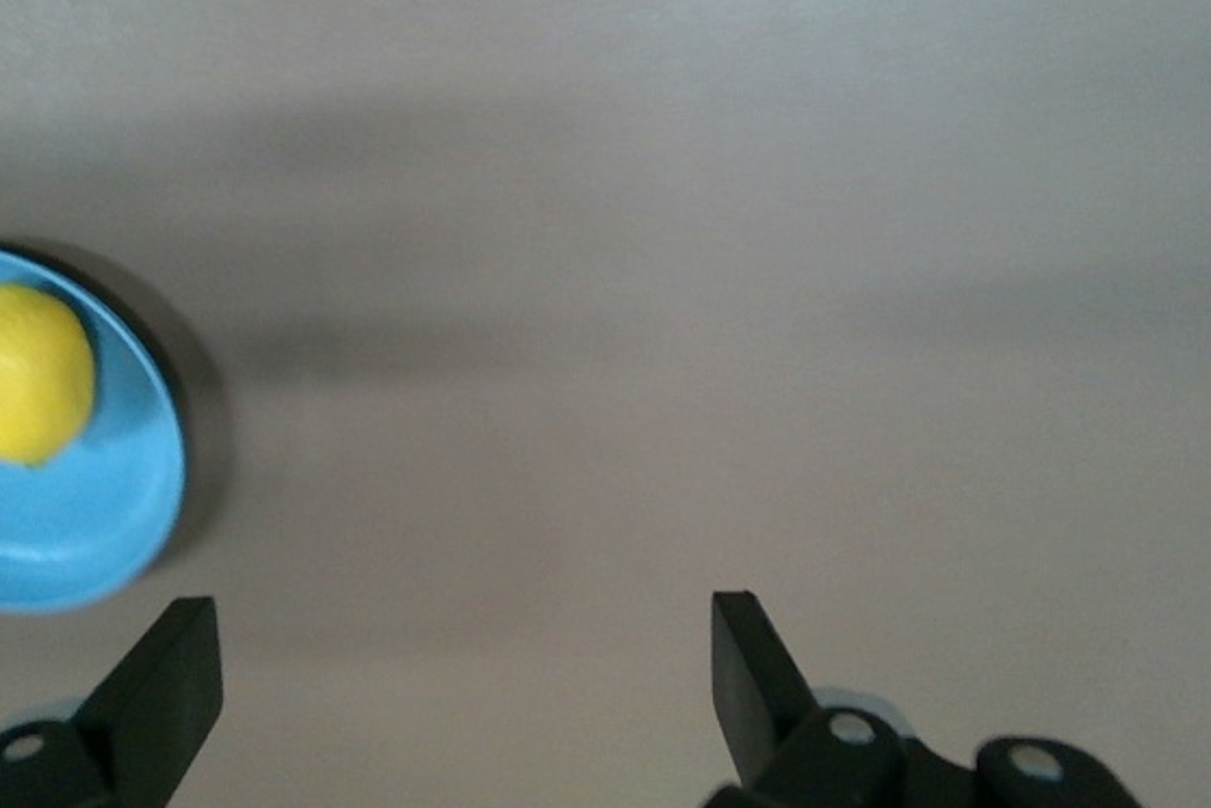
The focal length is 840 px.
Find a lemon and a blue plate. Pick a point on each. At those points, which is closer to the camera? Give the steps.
Lemon: pixel (11, 373), depth ≈ 36.1 cm
Blue plate: pixel (87, 536), depth ≈ 42.9 cm
Depths: 36.1 < 42.9
Closer to the camera: lemon
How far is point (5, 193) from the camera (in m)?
0.395
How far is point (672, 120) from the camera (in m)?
0.367
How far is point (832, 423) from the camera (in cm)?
40.4
